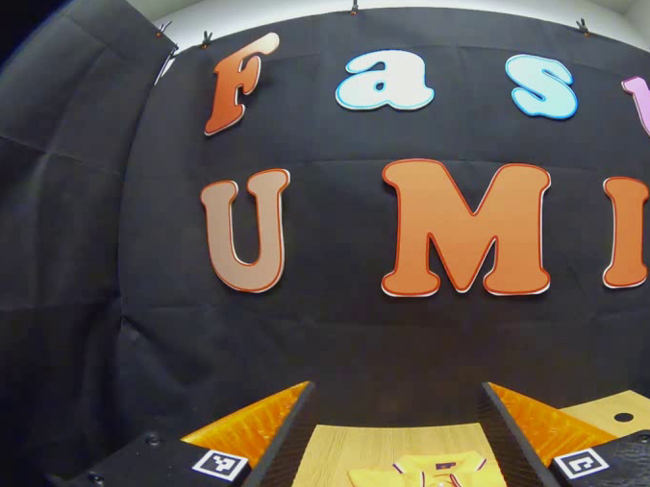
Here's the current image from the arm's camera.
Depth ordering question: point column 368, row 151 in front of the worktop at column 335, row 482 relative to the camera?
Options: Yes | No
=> No
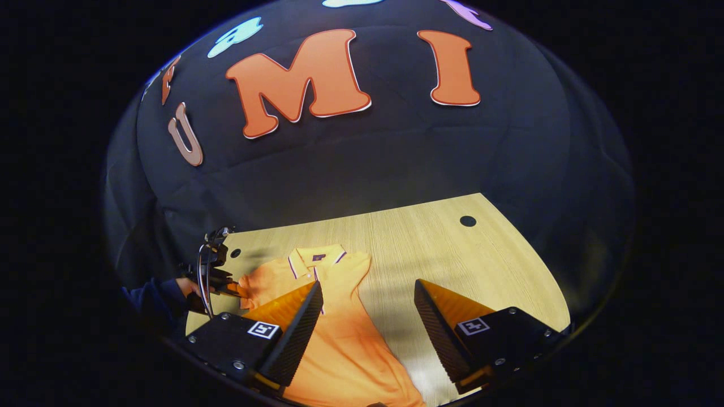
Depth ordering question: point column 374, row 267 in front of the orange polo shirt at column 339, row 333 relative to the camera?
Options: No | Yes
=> No
